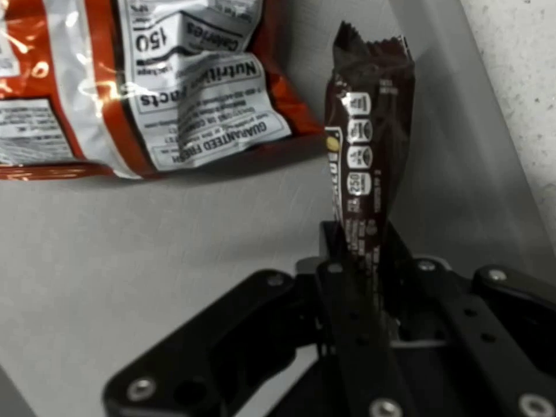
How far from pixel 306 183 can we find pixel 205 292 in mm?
77

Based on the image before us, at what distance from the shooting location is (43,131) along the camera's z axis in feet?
0.47

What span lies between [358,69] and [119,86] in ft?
0.25

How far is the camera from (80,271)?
22.0 cm

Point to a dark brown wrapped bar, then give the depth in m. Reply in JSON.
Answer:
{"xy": [369, 127], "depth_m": 0.125}

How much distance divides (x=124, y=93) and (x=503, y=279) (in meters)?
0.13

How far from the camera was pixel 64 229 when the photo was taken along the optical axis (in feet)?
0.70

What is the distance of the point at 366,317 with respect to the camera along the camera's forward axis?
3.72 inches

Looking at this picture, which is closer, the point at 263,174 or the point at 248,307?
the point at 248,307

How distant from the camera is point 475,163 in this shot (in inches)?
6.98

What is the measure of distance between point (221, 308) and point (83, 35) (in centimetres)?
9.7

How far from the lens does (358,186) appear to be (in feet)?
0.43

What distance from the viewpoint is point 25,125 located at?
5.56 inches

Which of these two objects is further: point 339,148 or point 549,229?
point 549,229

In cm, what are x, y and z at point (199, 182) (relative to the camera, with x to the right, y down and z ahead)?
(-3.7, -1.2, 19.9)

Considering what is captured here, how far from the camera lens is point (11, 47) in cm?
13.2

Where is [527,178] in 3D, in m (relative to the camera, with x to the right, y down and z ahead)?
(0.110, -0.013, 0.186)

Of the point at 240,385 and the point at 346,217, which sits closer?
the point at 240,385
